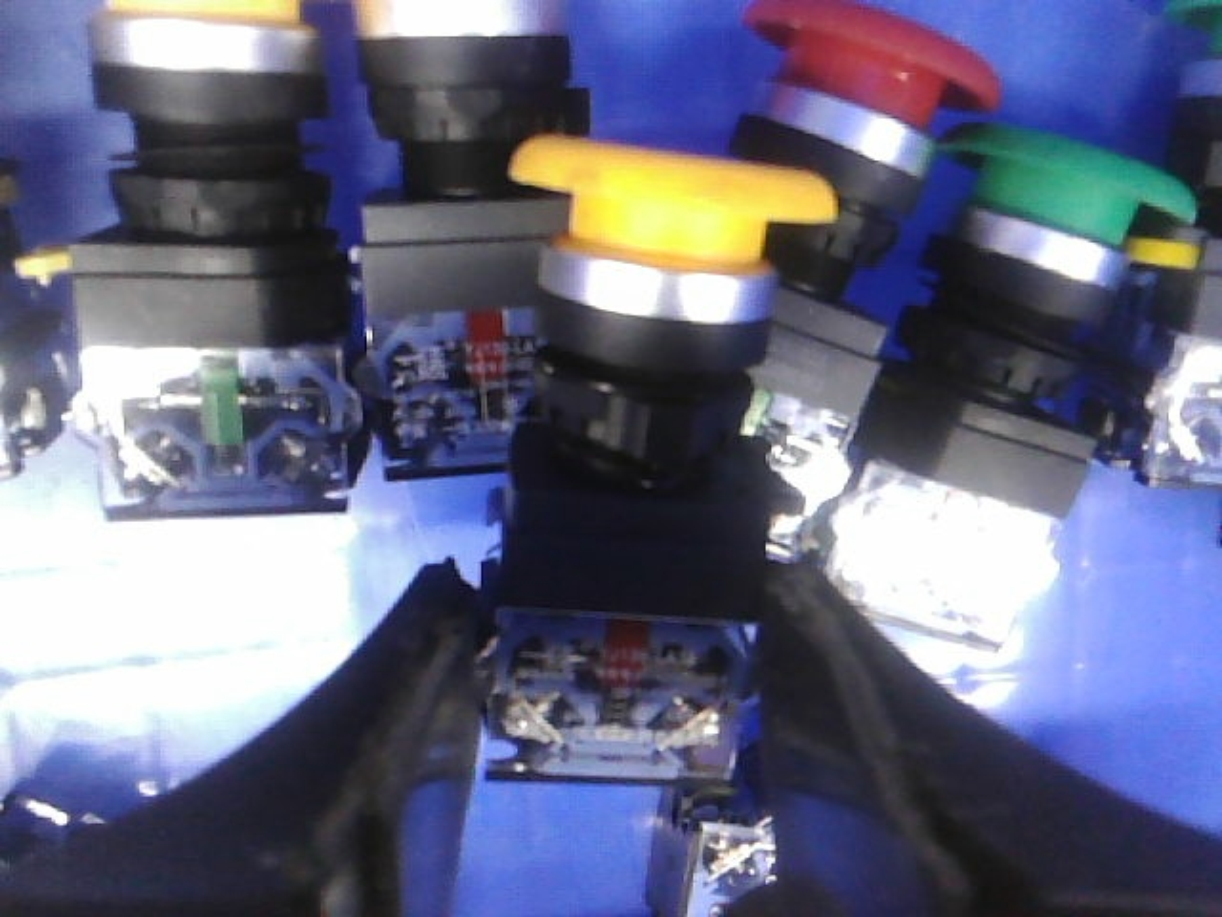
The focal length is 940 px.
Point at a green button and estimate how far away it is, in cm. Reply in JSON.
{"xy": [1070, 182], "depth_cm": 13.7}
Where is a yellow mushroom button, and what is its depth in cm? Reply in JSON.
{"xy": [669, 191], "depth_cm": 9.4}
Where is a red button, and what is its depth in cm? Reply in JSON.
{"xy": [869, 54], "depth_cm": 12.9}
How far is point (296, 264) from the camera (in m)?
0.125
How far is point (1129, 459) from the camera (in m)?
0.154
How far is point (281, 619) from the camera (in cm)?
17.3
